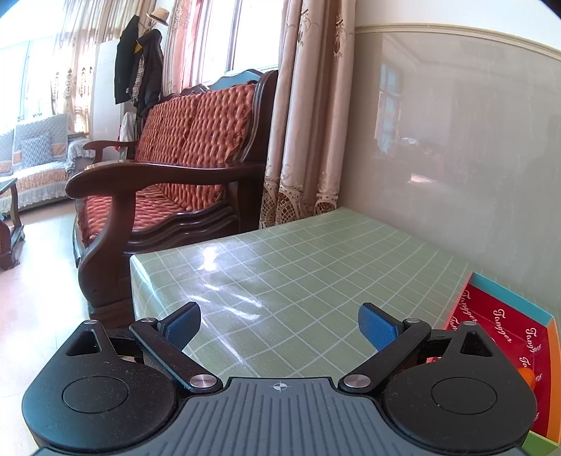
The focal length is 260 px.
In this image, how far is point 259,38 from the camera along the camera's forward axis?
99.6 cm

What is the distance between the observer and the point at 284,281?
346 millimetres

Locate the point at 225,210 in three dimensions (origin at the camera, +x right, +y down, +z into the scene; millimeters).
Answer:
(-174, -102, 820)

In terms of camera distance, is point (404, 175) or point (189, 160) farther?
point (189, 160)

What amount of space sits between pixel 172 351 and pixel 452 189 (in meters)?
0.620

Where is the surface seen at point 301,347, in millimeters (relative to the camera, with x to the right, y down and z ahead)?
(21, 103, 245)

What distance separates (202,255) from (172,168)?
318mm

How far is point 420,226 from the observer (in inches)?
22.63

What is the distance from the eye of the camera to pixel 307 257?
1.353ft

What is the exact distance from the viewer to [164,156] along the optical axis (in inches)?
49.09

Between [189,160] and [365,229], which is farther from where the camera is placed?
[189,160]

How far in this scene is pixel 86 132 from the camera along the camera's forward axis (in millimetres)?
2152

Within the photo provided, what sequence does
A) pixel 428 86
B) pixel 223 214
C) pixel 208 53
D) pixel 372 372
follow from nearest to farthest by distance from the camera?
pixel 372 372 < pixel 428 86 < pixel 223 214 < pixel 208 53

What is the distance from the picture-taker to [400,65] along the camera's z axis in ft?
1.639

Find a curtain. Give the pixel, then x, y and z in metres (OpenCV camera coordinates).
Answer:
(301, 140), at (0.054, -0.262, 0.634)

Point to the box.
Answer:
[505, 315]

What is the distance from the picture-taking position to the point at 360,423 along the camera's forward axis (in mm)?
45

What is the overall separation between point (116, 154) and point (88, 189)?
180.8 centimetres

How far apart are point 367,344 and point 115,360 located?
0.252 m
